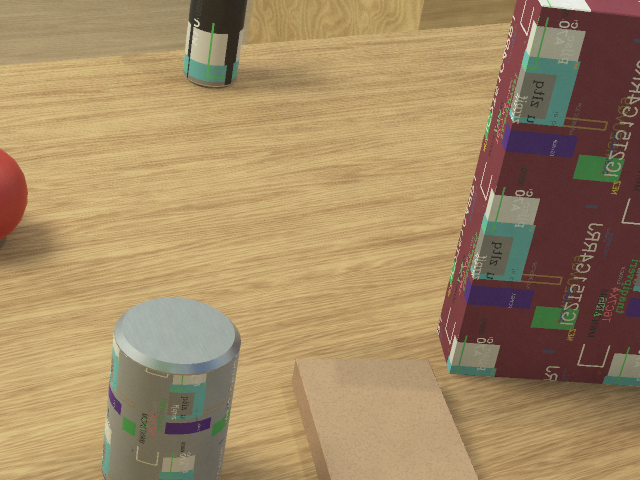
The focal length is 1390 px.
Operator: nearer the camera? the can near (170,391) or pixel (226,45)
Robot: The can near (170,391)
Operator: Identify whichever of pixel (243,328) and pixel (158,309) lies farther from the camera.
Robot: Pixel (243,328)
Operator: From where this photo was taken, how far away is pixel (459,206)? No need to be exact.
Robot: 122 cm
Operator: how far away is pixel (214,344) from the camera in this shot
No need to be exact.
Robot: 80 cm
Operator: quick q: pixel (509,302) under 220 cm from the cam? Reply YES or NO.
Robot: YES
Operator: For this image, determine the depth of pixel (468,414). No need to be exact.
Robot: 96 cm
